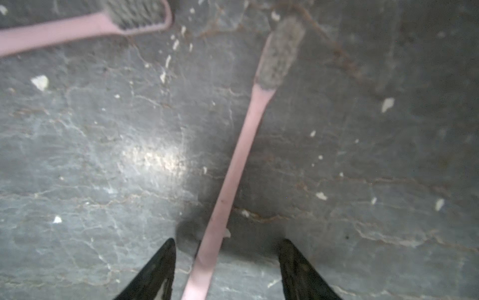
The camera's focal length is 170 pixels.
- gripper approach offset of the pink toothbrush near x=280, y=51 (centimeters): 1.6
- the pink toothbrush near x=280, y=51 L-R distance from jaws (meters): right by 0.020
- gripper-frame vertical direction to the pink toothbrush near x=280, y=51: up
